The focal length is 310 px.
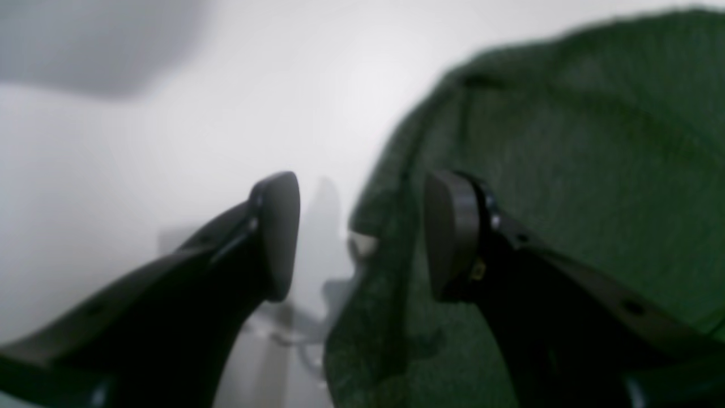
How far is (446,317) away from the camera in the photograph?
0.529 feet

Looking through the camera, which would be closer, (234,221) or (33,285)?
(234,221)

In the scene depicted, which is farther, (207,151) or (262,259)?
(207,151)

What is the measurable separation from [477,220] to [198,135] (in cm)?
12.5

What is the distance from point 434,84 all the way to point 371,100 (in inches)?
1.24

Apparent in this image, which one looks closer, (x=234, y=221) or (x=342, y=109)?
(x=234, y=221)

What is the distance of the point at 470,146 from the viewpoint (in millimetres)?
154

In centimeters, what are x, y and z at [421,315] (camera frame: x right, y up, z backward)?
(2.8, -5.6, -16.0)

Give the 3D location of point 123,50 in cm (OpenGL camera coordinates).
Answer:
(-10.6, 6.8, -13.2)

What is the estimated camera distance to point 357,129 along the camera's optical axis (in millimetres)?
146

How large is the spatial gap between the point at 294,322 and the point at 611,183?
0.190m

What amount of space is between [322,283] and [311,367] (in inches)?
1.72

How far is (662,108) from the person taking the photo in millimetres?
174

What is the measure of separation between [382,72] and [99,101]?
4.96 inches

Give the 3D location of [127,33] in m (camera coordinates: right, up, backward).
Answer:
(-0.104, 0.076, -0.132)

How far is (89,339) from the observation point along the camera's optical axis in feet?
0.147

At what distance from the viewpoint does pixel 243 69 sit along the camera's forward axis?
0.454 feet

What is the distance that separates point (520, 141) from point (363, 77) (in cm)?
8.9

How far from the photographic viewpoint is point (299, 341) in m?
0.153

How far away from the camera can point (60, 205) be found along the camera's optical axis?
134 mm

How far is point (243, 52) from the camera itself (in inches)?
5.42
